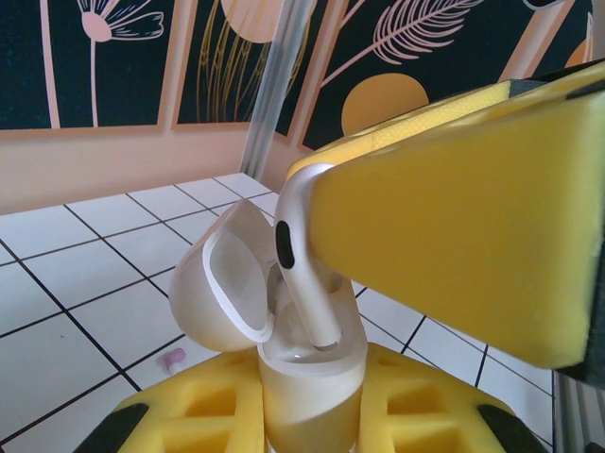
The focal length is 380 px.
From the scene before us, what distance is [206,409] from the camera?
70 mm

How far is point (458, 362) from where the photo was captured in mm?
525

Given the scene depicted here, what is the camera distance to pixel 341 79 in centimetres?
74.6

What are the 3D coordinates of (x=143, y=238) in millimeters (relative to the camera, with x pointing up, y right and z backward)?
(-14, -228, -540)

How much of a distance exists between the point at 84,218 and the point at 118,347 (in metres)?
0.245

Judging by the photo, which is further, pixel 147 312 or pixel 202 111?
pixel 202 111

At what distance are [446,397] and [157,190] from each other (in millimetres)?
678

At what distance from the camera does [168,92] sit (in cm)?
61.9

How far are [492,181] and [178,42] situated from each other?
65.1cm

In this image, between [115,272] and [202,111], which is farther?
[202,111]

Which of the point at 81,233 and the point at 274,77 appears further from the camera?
the point at 274,77

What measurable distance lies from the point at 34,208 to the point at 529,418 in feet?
2.392

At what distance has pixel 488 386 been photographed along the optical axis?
50.1 cm

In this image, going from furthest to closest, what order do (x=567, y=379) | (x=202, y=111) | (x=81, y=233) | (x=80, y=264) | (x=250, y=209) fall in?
1. (x=202, y=111)
2. (x=567, y=379)
3. (x=81, y=233)
4. (x=80, y=264)
5. (x=250, y=209)

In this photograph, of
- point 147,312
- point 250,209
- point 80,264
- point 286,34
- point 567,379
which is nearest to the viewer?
point 250,209

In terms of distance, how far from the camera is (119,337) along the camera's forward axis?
0.385 meters

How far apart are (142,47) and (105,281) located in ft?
1.127

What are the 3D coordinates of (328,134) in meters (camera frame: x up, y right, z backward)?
(0.199, 0.059, -0.791)

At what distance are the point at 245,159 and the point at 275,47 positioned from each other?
0.253m

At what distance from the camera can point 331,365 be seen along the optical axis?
0.066 meters

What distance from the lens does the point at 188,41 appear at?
23.66 inches

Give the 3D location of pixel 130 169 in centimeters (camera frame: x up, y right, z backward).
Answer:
(10.1, -28.9, -63.2)

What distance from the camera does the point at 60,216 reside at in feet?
1.710
